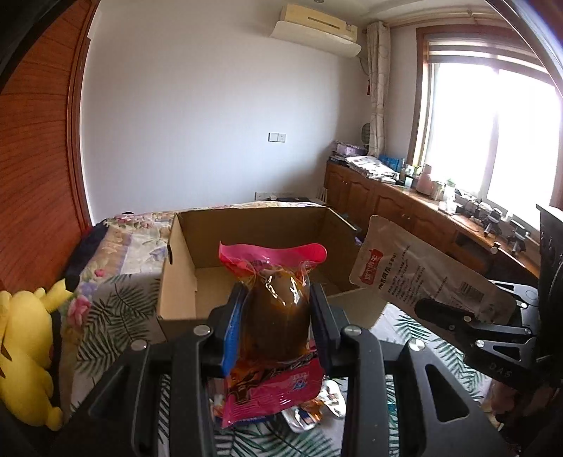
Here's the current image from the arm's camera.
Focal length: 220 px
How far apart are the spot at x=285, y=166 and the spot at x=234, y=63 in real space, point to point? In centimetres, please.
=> 113.2 cm
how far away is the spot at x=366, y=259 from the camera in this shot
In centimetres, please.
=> 20.1 cm
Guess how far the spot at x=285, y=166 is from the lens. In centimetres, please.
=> 207.4 cm
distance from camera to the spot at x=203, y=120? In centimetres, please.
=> 159.9 cm
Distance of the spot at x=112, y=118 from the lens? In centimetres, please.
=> 124.8 cm
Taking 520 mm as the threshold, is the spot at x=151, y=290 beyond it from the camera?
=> No
